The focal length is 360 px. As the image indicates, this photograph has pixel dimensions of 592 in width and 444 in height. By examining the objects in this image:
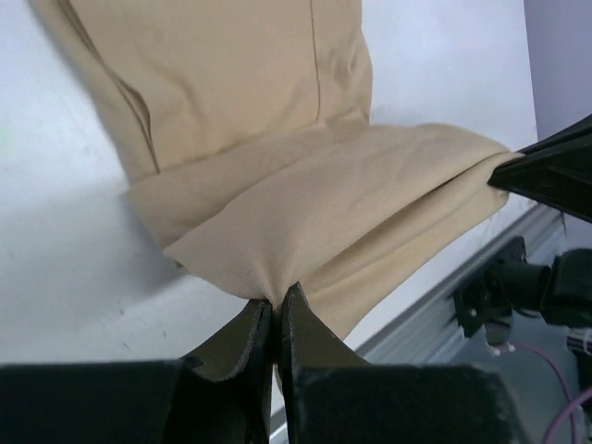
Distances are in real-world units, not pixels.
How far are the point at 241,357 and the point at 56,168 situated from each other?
0.589 ft

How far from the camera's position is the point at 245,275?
128 millimetres

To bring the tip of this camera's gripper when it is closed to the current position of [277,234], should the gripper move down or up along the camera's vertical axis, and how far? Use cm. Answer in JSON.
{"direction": "up", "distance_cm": 2.1}

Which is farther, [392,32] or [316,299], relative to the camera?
[392,32]

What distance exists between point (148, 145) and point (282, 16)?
0.14 meters

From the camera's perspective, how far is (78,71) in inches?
7.84

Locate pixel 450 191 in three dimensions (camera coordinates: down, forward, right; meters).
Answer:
(-0.020, 0.210, 0.086)

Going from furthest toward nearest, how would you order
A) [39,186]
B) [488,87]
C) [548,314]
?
[488,87] → [548,314] → [39,186]

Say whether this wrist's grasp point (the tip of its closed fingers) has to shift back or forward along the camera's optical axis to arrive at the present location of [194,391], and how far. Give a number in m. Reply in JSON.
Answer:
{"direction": "back", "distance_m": 0.111}

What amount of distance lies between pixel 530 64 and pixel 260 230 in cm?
70.4

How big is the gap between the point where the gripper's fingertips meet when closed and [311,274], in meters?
0.01

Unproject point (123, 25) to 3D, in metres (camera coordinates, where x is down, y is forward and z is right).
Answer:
(-0.113, 0.203, -0.102)

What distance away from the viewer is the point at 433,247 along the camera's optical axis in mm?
212

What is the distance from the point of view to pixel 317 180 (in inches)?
7.32

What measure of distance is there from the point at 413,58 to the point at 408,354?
322mm

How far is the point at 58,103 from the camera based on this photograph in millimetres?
194

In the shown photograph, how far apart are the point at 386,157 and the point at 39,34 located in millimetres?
201

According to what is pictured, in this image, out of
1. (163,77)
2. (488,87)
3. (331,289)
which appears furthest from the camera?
(488,87)

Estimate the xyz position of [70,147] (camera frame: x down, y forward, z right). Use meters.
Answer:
(-0.043, 0.198, -0.128)

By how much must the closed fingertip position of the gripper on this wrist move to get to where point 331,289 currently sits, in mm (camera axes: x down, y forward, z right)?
(4, 13, 21)

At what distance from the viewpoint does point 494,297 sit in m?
0.47

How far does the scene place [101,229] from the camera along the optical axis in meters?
0.21

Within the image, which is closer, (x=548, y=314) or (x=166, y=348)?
(x=166, y=348)

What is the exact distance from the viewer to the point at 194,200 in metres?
0.22

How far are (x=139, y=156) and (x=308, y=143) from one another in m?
0.12

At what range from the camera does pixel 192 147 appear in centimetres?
22.9

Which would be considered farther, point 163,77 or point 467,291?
point 467,291
